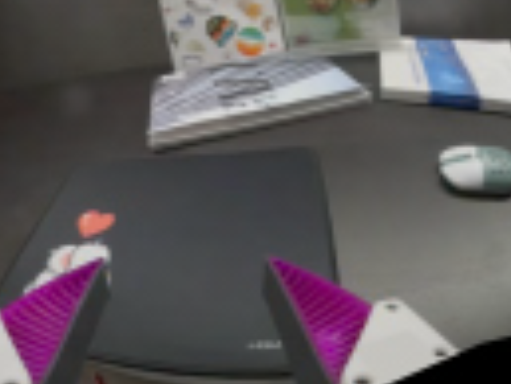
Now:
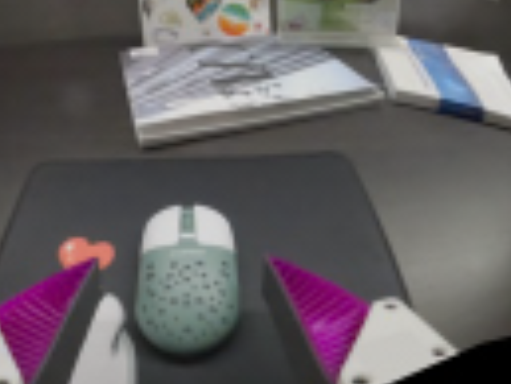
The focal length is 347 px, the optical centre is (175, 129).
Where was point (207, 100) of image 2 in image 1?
[209, 111]
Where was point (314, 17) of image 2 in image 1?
[319, 30]
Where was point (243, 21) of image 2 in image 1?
[258, 42]
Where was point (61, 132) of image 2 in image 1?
[98, 143]
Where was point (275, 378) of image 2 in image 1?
[199, 310]
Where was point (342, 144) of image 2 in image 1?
[318, 140]
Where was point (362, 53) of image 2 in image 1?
[367, 58]
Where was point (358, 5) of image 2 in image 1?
[357, 14]
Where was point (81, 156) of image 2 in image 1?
[109, 158]
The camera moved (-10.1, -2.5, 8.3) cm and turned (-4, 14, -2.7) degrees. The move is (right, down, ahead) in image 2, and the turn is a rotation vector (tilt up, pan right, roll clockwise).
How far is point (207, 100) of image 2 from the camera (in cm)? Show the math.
Match in image 1: (209, 111)
Lens distortion: small
With the camera's turn undone = (209, 111) rotated by (4, -14, 2.7) degrees = (125, 86)
Parallax in x = 125 - 207 = -82 px
Pixels from centre = 125 - 175 = -50 px
Depth = (focal length · move right - pixels from centre · move ahead) / parallax = (347 · (-10.1) - (-50) · 8.3) / (-82) = (-3504.7 - (-415)) / (-82) = -3089.7 / (-82) = 37.7 cm
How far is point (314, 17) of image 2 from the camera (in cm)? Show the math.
Match in image 1: (319, 30)
Lens distortion: too large to triangulate
Depth ≈ 48.7 cm
